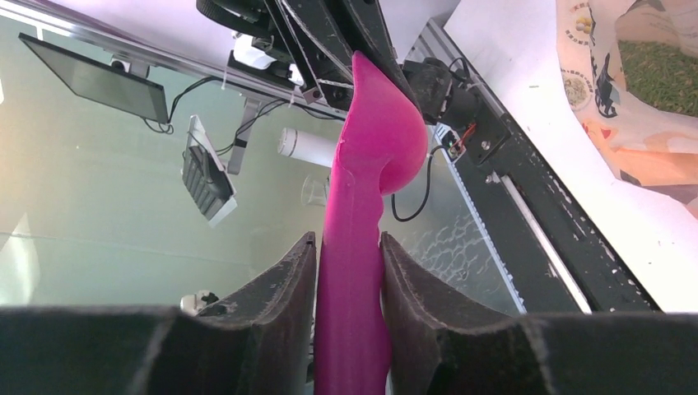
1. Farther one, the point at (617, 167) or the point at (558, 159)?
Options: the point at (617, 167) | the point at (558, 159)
the point at (558, 159)
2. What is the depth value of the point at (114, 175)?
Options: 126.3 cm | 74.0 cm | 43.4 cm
126.3 cm
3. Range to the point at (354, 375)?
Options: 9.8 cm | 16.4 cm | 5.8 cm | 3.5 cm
9.8 cm
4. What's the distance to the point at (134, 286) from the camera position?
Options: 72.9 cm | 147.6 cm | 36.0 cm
147.6 cm
